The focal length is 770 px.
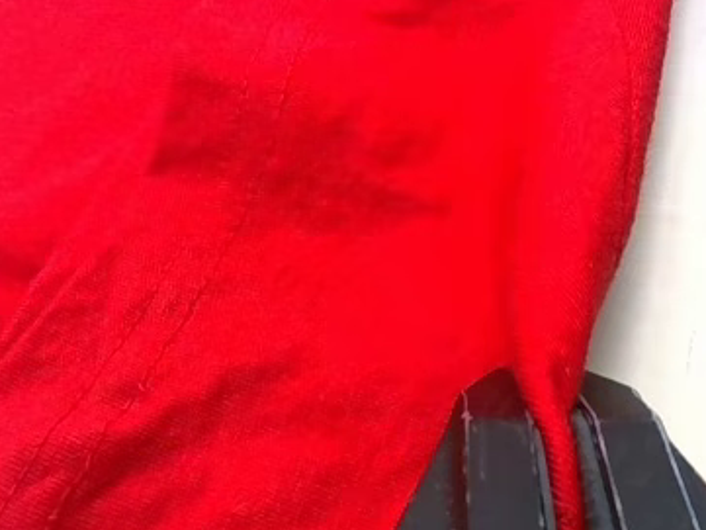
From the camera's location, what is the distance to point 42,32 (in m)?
0.16

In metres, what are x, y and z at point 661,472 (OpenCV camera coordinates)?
(0.028, 0.018, 0.065)

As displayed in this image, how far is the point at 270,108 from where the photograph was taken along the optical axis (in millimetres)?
122

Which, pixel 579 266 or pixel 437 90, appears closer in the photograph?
pixel 579 266

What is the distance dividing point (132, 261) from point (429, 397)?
0.05 m

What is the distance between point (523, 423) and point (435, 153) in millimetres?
58

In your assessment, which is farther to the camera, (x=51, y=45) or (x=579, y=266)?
(x=51, y=45)

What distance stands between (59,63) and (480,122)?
0.263ft

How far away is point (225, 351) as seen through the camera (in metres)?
0.10

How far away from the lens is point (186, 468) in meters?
0.10

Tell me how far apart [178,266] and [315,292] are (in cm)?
1.9

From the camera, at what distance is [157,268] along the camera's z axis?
0.11 meters

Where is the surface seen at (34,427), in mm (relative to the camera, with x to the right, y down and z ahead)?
(-39, 20, 99)

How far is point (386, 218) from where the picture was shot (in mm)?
116

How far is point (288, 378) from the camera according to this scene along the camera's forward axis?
0.338 feet

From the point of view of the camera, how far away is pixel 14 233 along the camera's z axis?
12.3 centimetres

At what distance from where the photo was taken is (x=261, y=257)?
11.2 centimetres

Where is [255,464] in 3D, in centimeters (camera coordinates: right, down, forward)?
(-1.2, 2.5, 9.8)

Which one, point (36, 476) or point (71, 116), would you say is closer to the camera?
point (36, 476)

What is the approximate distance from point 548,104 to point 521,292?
31 mm
